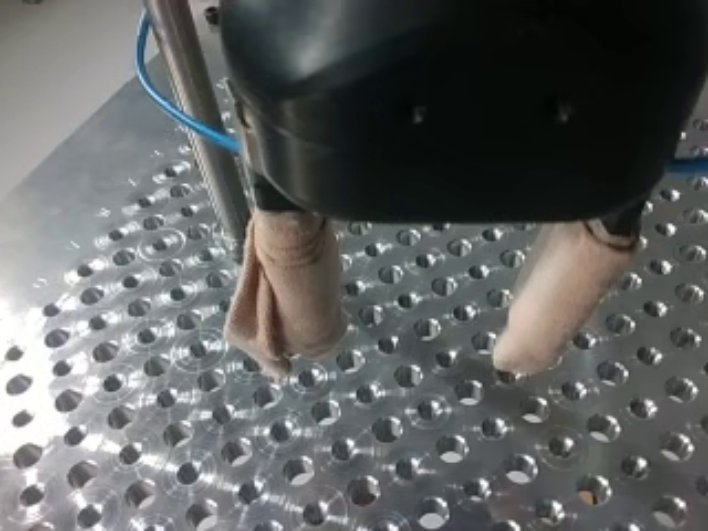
Estimate how far from the lens the thin metal post at column 211, row 169 is. Roughly is fine. Spell it out.

Two hundred thirty-one millimetres.

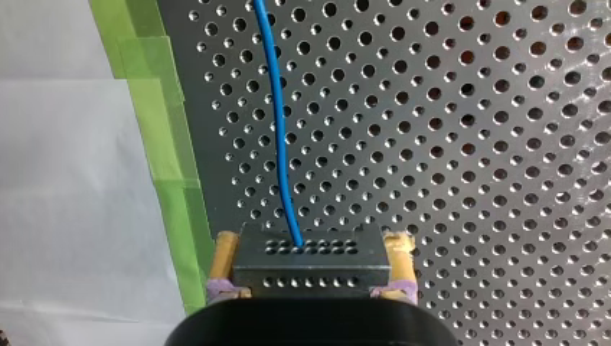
Estimate how far from the lens pixel column 322, row 71 is. Roughly is fine. Spell it out.

Two hundred eighty-eight millimetres.

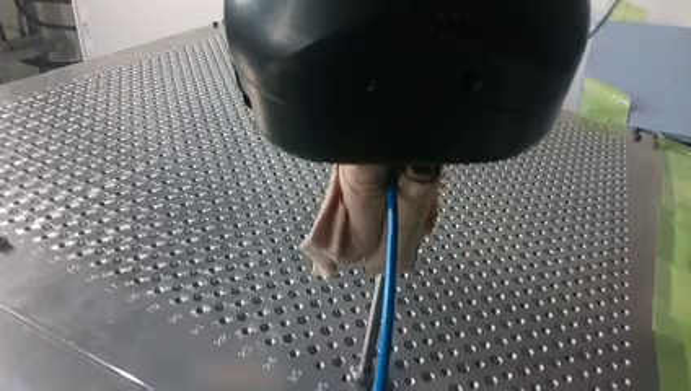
Estimate how far from the lens pixel column 471, row 248 is. Roughly is fine. Spell it out.

Four hundred seventy-three millimetres.

